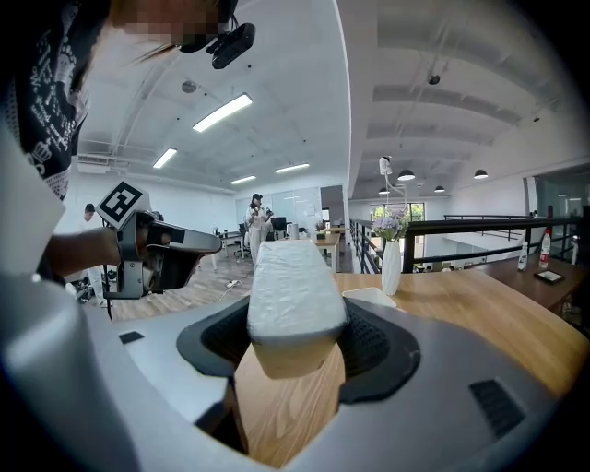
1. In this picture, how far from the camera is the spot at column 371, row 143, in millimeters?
approximately 3740 mm
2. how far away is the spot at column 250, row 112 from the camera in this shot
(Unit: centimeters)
approximately 265 cm
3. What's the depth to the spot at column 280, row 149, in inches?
approximately 178 in
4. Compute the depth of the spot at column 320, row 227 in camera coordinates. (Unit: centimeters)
approximately 238 cm
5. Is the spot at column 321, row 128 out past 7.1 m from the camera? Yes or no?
no
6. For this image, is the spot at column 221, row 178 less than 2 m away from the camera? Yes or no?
no
